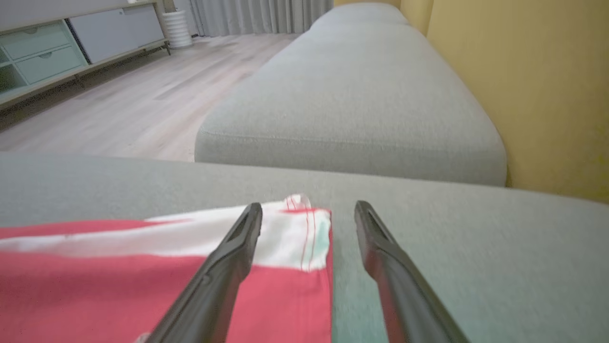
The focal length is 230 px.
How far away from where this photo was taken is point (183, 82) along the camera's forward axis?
1751 millimetres

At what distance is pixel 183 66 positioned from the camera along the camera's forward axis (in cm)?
208.5

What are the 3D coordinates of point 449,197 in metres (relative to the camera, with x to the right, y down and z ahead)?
(0.140, 0.007, 0.225)

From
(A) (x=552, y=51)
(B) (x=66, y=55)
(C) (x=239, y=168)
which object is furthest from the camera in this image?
(B) (x=66, y=55)

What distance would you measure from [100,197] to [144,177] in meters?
0.05

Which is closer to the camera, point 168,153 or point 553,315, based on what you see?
point 553,315

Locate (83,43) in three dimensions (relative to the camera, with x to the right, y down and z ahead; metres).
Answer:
(-1.658, -1.098, 1.655)

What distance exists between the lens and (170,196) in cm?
22.9

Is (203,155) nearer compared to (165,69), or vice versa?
(203,155)

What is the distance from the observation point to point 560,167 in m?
0.31

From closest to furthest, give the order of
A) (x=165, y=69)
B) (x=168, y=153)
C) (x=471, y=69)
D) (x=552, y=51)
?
(x=552, y=51) → (x=471, y=69) → (x=168, y=153) → (x=165, y=69)

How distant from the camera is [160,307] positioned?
132 millimetres

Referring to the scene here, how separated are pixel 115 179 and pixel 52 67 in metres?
2.14

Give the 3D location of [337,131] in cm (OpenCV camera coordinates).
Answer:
(5.3, -9.6, 38.2)

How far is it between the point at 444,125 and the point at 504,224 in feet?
0.75

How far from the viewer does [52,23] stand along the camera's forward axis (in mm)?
1452

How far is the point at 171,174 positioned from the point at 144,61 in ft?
9.51

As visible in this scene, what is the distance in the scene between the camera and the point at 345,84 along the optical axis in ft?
1.54

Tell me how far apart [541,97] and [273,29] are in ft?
11.37

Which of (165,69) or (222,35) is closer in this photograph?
(165,69)

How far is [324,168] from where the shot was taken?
15.08 inches

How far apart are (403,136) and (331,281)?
28.8 cm

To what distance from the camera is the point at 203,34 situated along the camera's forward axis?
127.55 inches
